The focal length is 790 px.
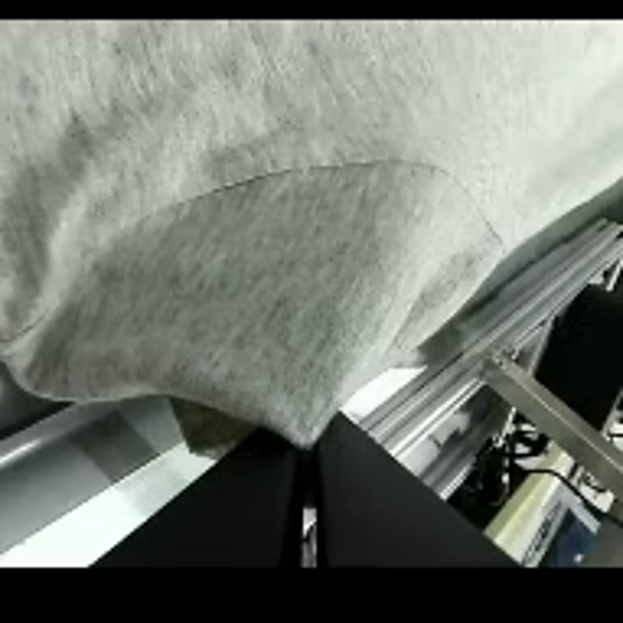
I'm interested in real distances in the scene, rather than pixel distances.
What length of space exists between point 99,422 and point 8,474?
0.107ft

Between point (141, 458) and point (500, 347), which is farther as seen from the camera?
point (500, 347)

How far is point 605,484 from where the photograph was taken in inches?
19.11

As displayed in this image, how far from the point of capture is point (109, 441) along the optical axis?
26.3cm

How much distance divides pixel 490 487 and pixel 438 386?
0.223m

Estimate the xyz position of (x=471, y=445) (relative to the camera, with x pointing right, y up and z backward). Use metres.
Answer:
(0.137, -0.115, -0.674)

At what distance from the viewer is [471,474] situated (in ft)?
2.236

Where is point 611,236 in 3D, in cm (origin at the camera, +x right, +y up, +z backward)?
(29.9, 7.5, -78.3)

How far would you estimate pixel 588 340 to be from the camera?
0.654 m

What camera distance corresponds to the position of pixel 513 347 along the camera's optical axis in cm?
57.8

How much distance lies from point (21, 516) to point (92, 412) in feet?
0.126

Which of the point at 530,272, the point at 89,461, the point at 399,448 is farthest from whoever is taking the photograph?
the point at 530,272

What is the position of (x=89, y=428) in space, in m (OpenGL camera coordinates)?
(-0.071, -0.038, -0.251)

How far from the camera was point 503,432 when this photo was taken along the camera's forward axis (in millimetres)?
700

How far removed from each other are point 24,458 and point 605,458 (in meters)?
0.368

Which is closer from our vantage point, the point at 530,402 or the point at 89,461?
the point at 89,461

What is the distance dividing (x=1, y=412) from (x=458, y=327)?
14.92 inches

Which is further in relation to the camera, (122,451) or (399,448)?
(399,448)

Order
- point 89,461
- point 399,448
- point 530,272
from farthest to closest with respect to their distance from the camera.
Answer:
point 530,272 > point 399,448 > point 89,461

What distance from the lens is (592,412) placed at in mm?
662

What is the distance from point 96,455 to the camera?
0.260 metres

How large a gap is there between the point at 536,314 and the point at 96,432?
0.442 m

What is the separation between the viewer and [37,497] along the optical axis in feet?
0.808
